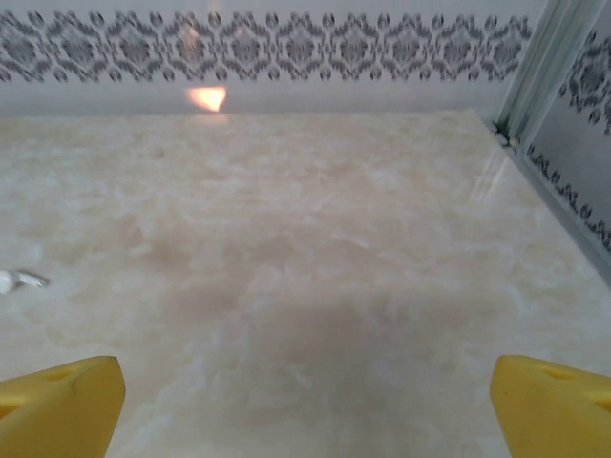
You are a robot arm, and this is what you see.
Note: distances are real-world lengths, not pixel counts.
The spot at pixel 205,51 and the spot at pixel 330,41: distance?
About 13.8 centimetres apart.

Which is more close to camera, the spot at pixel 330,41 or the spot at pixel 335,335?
Going with the spot at pixel 335,335.

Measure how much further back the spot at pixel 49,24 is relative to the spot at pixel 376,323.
About 12.6 centimetres further away.

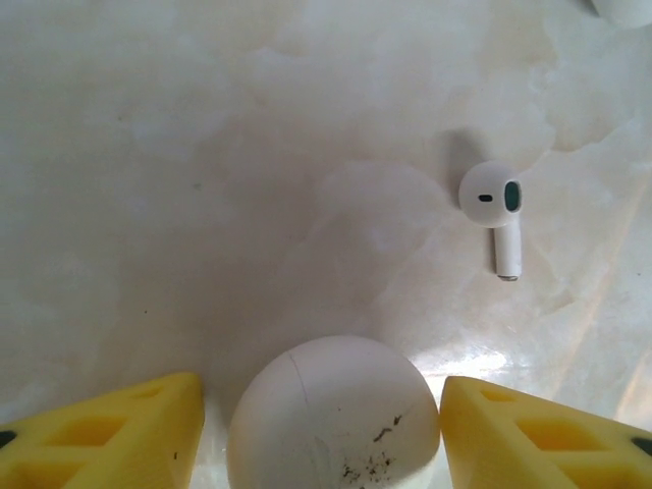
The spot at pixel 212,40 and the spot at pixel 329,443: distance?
About 8.4 centimetres apart.

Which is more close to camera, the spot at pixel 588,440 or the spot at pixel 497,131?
Going with the spot at pixel 588,440.

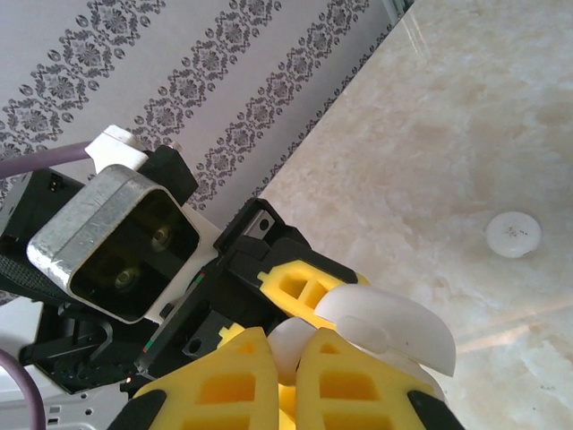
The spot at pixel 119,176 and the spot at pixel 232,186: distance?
About 60.0 centimetres apart.

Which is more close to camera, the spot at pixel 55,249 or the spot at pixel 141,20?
Going with the spot at pixel 55,249.

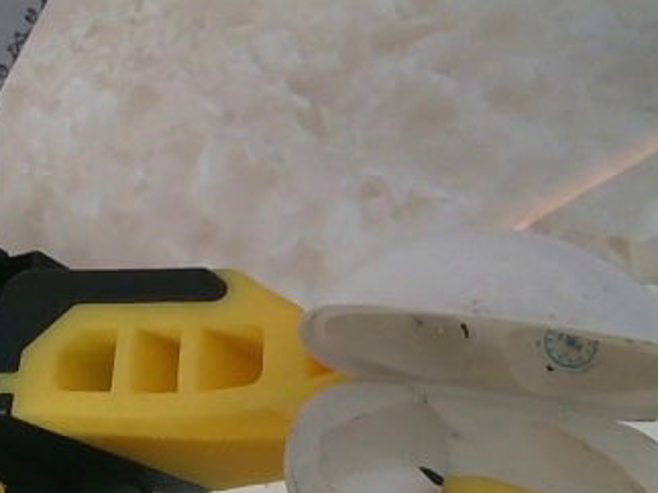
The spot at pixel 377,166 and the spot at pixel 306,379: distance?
About 35.4 centimetres apart.

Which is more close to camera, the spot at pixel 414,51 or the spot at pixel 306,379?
Going with the spot at pixel 306,379.

